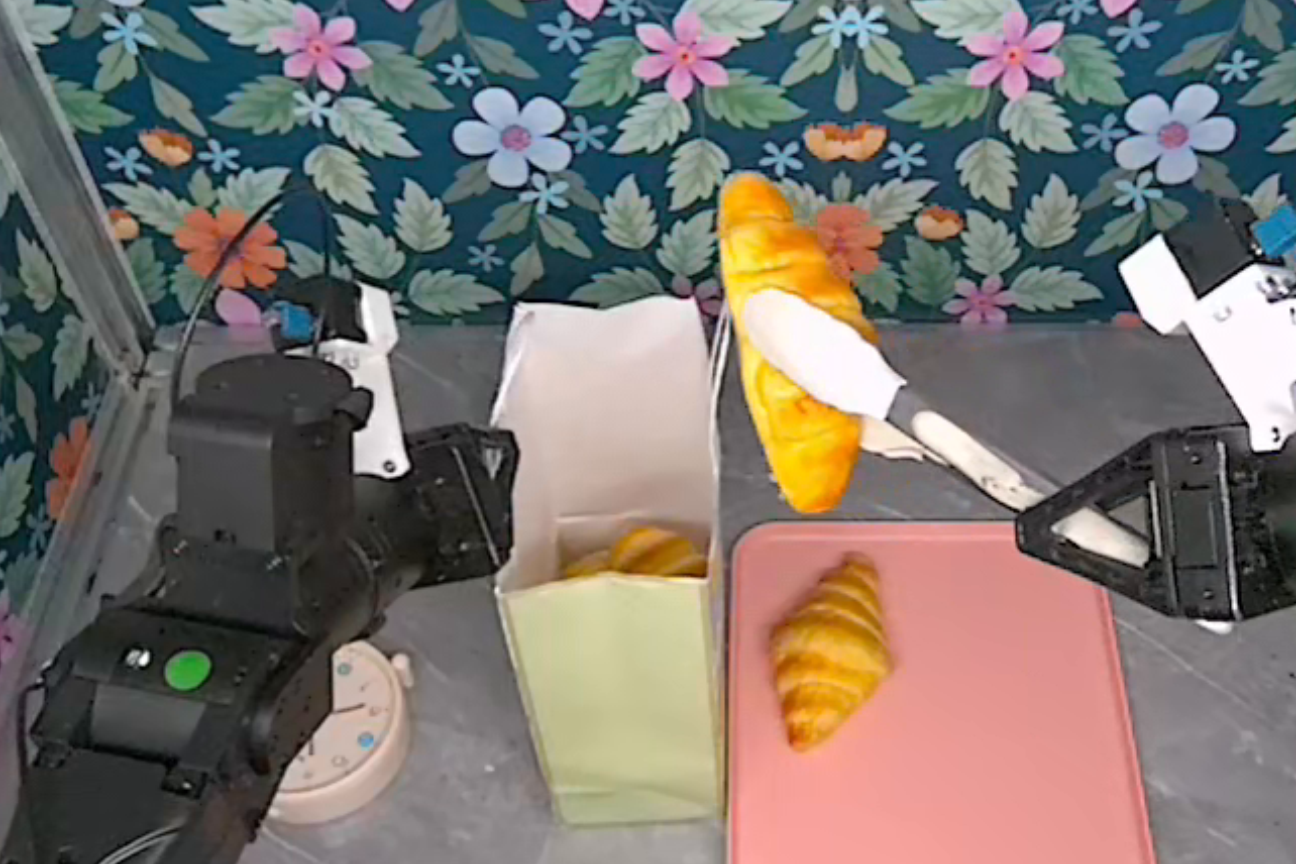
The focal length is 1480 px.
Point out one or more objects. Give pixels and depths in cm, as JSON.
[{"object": "green painted paper bag", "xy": [610, 576], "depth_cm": 76.1}, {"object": "striped yellow bread roll", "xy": [644, 550], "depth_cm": 95.2}, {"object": "yellow croissant", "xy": [830, 644], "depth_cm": 98.5}, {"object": "pink plastic tray", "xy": [939, 832], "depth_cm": 96.6}, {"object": "pink round alarm clock", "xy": [346, 770], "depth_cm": 95.1}]
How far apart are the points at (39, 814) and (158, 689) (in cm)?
5.4
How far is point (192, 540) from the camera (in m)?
0.54
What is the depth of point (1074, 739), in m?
0.98
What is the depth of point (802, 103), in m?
1.10
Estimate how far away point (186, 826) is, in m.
0.49
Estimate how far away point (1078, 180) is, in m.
1.16
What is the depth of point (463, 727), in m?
1.01
